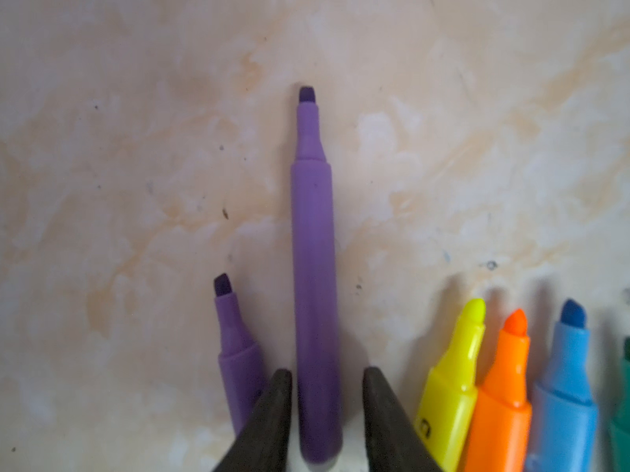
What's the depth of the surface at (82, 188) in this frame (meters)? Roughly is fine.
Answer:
0.12 meters.
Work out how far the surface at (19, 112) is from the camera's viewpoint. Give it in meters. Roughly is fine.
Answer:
0.13 meters.
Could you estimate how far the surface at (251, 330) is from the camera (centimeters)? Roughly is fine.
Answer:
11 centimeters.
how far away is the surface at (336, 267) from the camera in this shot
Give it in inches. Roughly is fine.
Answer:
4 inches.
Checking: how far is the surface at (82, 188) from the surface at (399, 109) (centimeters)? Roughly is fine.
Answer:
14 centimeters.
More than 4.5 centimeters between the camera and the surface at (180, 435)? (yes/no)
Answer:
Yes.
